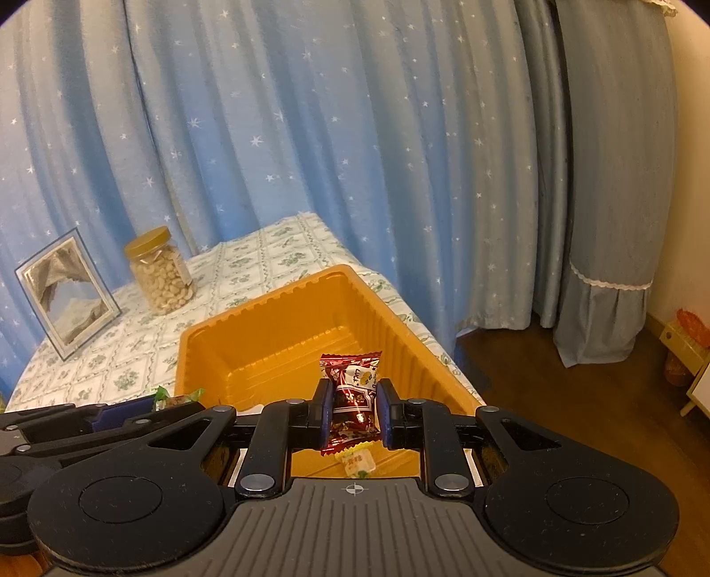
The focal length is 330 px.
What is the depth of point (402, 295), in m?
1.141
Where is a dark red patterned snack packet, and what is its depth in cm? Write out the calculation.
Location: (353, 373)
Edges: (350, 355), (351, 446)
Size in the image = sqrt((351 - 350)**2 + (446 - 355)**2) = 91 px
Real size ~ 4.0 cm
Depth = focal length * real size / size in the image = 330 * 4.0 / 91 = 14.5 cm
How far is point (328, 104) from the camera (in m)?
0.759
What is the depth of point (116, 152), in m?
0.570
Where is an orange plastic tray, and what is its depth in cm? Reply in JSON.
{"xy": [255, 353], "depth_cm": 37.3}
